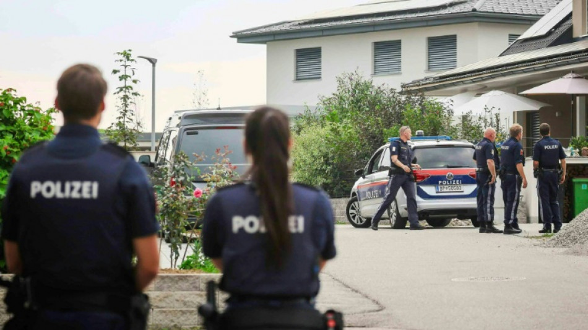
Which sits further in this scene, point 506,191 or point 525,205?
point 525,205

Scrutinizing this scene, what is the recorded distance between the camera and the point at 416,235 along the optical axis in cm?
1923

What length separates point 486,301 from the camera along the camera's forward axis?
1032 cm

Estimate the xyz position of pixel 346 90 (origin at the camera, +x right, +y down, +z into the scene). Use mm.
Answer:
(1813, -2565, 39250)

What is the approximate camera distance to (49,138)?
962 centimetres

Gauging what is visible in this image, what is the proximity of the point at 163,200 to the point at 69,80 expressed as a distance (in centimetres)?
600

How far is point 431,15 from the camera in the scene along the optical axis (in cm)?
4406

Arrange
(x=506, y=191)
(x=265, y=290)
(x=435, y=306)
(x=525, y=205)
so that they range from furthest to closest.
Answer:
1. (x=525, y=205)
2. (x=506, y=191)
3. (x=435, y=306)
4. (x=265, y=290)

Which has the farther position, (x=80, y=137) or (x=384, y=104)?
(x=384, y=104)

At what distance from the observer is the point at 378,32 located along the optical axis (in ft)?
154

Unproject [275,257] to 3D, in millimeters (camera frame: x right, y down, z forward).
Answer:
(-62, 315, 3916)

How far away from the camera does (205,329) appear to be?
13.4 feet

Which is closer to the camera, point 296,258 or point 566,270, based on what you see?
point 296,258

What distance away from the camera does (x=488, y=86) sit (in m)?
31.3

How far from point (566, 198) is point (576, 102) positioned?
21.9 feet

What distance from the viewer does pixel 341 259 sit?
14.8 m

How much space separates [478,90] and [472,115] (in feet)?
7.59

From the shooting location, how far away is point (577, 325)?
8742mm

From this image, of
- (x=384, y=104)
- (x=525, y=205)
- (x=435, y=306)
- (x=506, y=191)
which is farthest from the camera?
(x=384, y=104)

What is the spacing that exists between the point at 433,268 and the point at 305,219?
9611mm

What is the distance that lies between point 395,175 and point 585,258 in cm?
616

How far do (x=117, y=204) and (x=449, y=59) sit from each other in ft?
139

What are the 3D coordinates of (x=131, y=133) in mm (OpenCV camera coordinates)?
(-4785, -930, 33750)
